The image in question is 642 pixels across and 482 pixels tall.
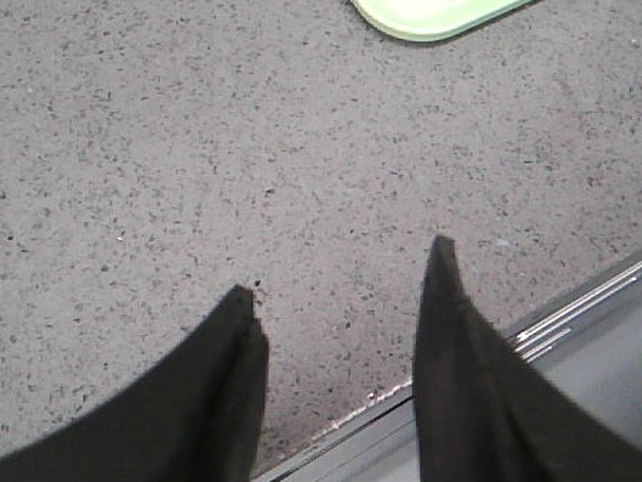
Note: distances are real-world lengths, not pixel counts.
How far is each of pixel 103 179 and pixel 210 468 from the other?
232mm

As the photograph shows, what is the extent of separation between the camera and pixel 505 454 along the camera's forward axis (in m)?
0.081

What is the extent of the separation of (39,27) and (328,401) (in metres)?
0.219

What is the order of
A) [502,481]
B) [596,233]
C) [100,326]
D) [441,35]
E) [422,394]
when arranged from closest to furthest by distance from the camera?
[502,481] < [422,394] < [100,326] < [596,233] < [441,35]

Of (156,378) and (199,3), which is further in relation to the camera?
(199,3)

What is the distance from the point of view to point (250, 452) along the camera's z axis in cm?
11.5

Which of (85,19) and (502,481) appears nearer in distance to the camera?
(502,481)

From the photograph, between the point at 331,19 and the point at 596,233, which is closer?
the point at 596,233

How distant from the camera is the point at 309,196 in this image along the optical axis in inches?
11.85

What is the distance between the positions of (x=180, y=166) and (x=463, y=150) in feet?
0.412

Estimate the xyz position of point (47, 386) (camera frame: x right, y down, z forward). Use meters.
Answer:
(-0.099, 0.052, 0.267)

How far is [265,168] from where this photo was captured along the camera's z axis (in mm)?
306

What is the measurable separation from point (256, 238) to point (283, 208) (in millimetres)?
18

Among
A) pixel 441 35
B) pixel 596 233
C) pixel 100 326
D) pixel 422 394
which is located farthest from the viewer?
pixel 441 35

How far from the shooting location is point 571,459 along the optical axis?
7.3 cm

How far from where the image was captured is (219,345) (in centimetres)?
9.9

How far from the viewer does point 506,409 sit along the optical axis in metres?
0.084

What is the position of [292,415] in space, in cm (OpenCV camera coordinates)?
(-1.0, 6.4, 26.5)

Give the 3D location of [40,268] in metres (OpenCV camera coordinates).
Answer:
(-0.110, 0.010, 0.285)

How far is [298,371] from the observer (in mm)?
272

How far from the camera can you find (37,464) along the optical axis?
0.072 metres

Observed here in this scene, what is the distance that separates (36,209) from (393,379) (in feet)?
0.525
